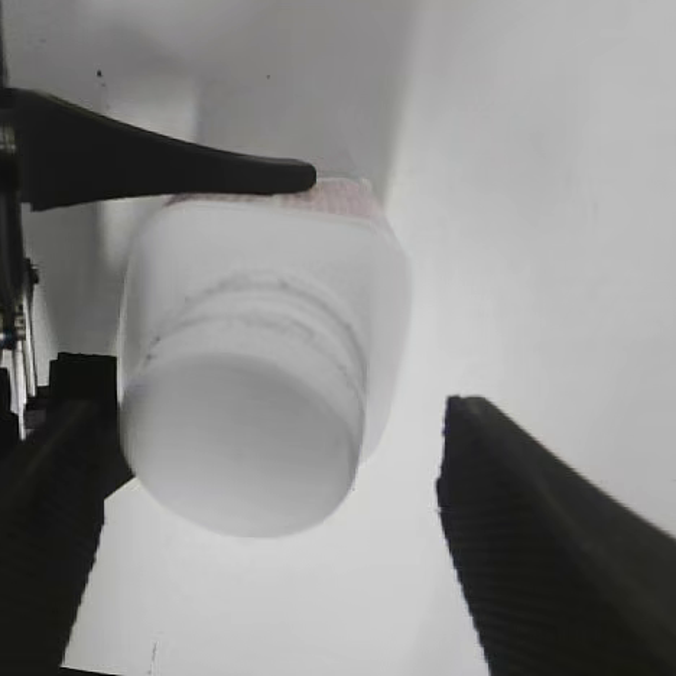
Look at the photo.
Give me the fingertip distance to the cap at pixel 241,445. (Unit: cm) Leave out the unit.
0.9
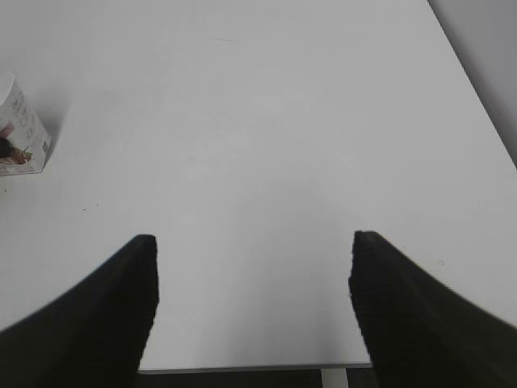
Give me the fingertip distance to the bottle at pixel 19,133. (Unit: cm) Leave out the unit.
36.6
